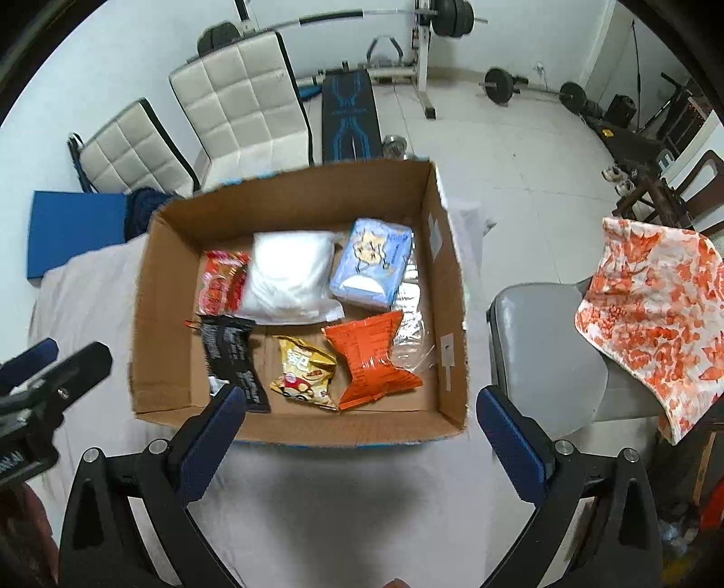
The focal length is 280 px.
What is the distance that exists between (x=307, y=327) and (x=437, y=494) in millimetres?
262

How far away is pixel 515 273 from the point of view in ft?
3.540

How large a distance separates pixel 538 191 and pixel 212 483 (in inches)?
67.67

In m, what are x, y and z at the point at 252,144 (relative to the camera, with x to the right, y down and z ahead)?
(-0.405, -0.617, 0.873)

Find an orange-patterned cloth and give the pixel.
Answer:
(656, 316)

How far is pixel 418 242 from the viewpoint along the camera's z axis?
0.345 m

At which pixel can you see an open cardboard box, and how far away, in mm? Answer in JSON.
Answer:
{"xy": [448, 316], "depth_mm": 260}

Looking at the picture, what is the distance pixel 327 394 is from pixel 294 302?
0.105 meters

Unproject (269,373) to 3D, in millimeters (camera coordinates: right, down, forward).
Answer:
(-112, 83, 328)

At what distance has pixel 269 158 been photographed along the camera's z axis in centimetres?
84.9

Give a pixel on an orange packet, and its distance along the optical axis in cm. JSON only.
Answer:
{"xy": [373, 357], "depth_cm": 27.1}

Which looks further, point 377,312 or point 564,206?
point 564,206

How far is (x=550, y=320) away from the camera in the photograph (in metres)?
0.602

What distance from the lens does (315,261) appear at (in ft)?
0.993

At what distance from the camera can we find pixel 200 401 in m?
0.325

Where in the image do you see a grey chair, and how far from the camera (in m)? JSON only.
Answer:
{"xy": [543, 353], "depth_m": 0.583}

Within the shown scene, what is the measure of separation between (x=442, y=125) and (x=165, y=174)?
1.490 m

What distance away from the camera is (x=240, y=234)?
0.368m

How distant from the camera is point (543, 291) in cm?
62.5

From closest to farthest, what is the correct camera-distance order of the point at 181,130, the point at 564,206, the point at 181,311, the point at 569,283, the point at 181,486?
the point at 181,486
the point at 181,311
the point at 181,130
the point at 569,283
the point at 564,206

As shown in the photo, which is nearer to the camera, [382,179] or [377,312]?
[382,179]
